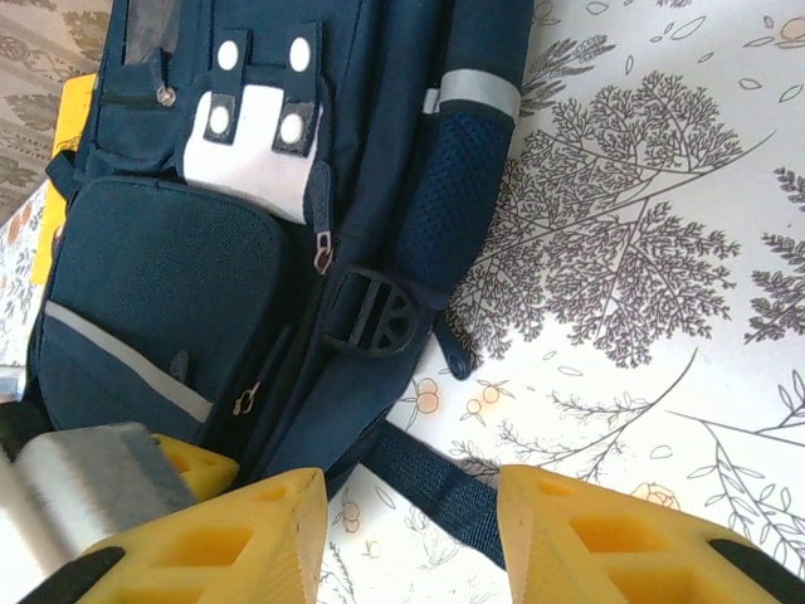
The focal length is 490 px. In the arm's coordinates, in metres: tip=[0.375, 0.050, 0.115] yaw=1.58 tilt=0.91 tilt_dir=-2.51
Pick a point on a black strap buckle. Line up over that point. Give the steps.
Black strap buckle: pixel (372, 317)
Spot straight below the gripper: (581, 459)
Error right in the image ≈ -0.058 m
Error up in the image ≈ 0.052 m
Image right, in the arm's axes = (cos(yaw), sin(yaw)) = (cos(1.58), sin(1.58)) = (-0.009, 1.000)
Image up, in the arm's axes = (-sin(yaw), cos(yaw)) = (-1.000, -0.009)
Move = error right × image right + error up × image up = -0.058 × (-0.009, 1.000) + 0.052 × (-1.000, -0.009) = (-0.051, -0.058) m
Target = tip + move = (0.375, 0.050) + (-0.051, -0.058) = (0.324, -0.008) m
Length of the move = √((-0.051)² + (-0.058)²) = 0.077 m
Lined up to begin with (within 0.02 m)? 0.077 ≥ 0.02, so no
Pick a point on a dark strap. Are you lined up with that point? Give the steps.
Dark strap: pixel (457, 500)
Spot straight below the gripper: (581, 459)
Error right in the image ≈ -0.050 m
Error up in the image ≈ -0.017 m
Image right, in the arm's axes = (cos(yaw), sin(yaw)) = (cos(1.58), sin(1.58)) = (-0.009, 1.000)
Image up, in the arm's axes = (-sin(yaw), cos(yaw)) = (-1.000, -0.009)
Move = error right × image right + error up × image up = -0.050 × (-0.009, 1.000) + (-0.017) × (-1.000, -0.009) = (0.017, -0.050) m
Target = tip + move = (0.375, 0.050) + (0.017, -0.050) = (0.392, 0.000) m
Length of the move = √(0.017² + (-0.050)²) = 0.053 m
Lined up (within 0.02 m)? 0.053 ≥ 0.02, so no
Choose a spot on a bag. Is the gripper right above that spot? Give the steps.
Bag: pixel (278, 185)
Spot straight below the gripper: (581, 459)
Error right in the image ≈ -0.113 m
Error up in the image ≈ 0.123 m
Image right, in the arm's axes = (cos(yaw), sin(yaw)) = (cos(1.58), sin(1.58)) = (-0.009, 1.000)
Image up, in the arm's axes = (-sin(yaw), cos(yaw)) = (-1.000, -0.009)
Move = error right × image right + error up × image up = -0.113 × (-0.009, 1.000) + 0.123 × (-1.000, -0.009) = (-0.122, -0.114) m
Target = tip + move = (0.375, 0.050) + (-0.122, -0.114) = (0.253, -0.064) m
Length of the move = √((-0.122)² + (-0.114)²) = 0.167 m
Lined up (within 0.02 m)? 0.167 ≥ 0.02, so no
